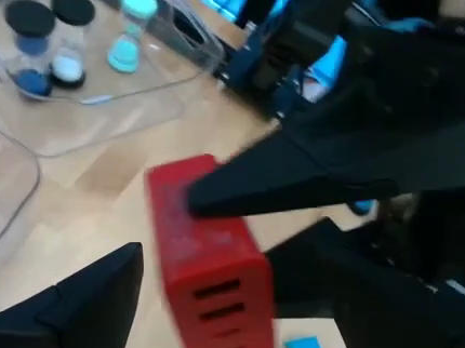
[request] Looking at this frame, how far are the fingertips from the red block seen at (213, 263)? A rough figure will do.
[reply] Estimated at 0.03 meters.
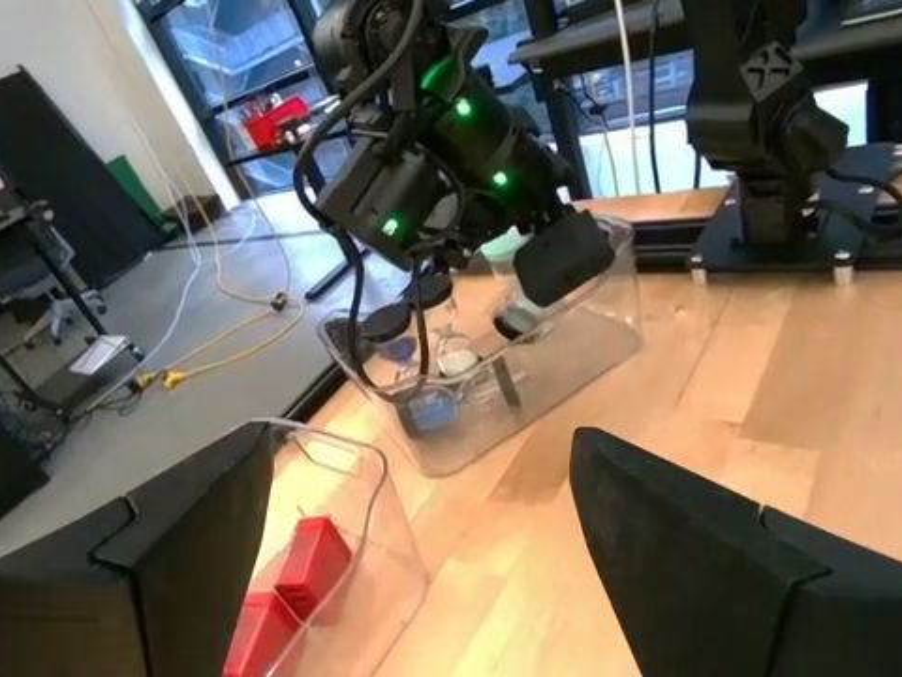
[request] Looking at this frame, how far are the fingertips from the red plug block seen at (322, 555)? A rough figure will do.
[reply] Estimated at 0.34 meters.
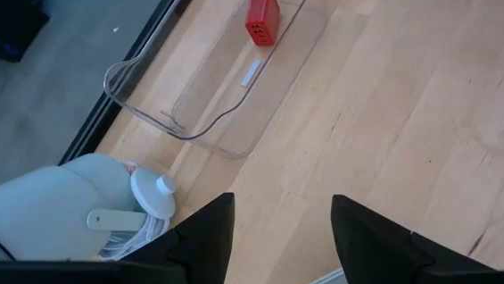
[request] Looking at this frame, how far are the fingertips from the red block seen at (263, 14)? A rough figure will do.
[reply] Estimated at 0.31 meters.
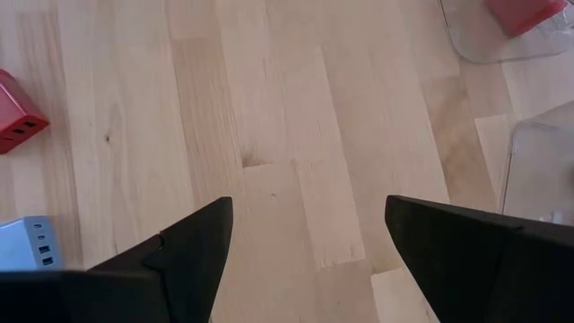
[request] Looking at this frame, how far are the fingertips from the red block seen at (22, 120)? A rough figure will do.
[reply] Estimated at 0.25 meters.
